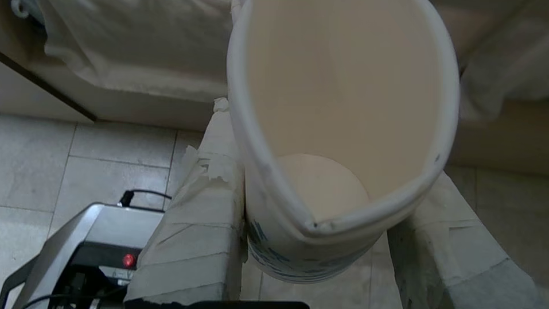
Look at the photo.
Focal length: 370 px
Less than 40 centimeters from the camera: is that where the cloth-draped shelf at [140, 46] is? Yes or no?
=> no
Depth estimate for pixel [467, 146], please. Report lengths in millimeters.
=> From where the picture was taken, pixel [467, 146] is about 973 millimeters away.
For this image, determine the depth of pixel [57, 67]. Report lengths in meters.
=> Pixel [57, 67] sits 0.828 meters from the camera.
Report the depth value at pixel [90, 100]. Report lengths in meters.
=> The camera is separated from pixel [90, 100] by 1.010 meters.
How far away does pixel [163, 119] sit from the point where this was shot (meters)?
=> Seen from the camera, pixel [163, 119] lies at a depth of 1.105 meters.
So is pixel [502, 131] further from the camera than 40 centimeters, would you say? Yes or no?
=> yes
